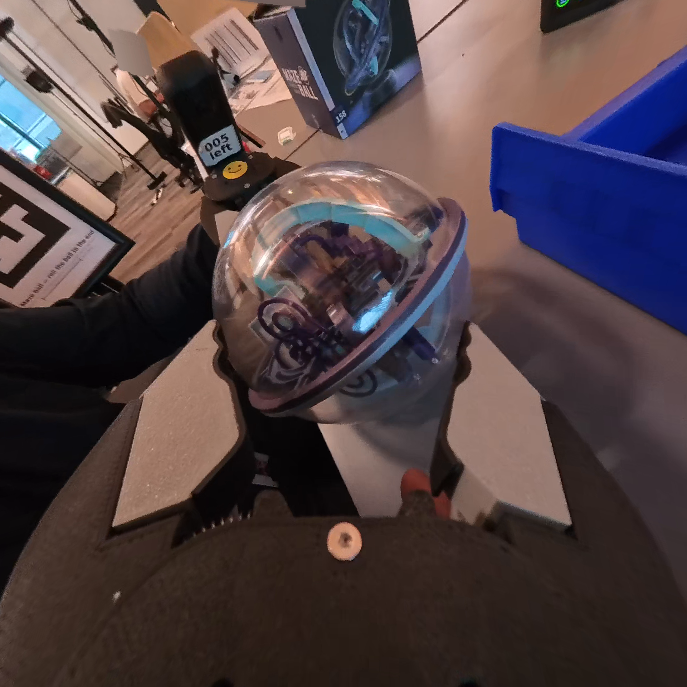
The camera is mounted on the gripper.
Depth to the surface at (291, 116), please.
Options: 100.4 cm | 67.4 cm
67.4 cm
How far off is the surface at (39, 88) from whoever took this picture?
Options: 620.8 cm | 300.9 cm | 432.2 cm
432.2 cm
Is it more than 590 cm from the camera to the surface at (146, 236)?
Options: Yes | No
No
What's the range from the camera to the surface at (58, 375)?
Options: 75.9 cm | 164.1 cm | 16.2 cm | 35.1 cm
35.1 cm
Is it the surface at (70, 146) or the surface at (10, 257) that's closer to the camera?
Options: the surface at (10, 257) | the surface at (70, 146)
the surface at (10, 257)
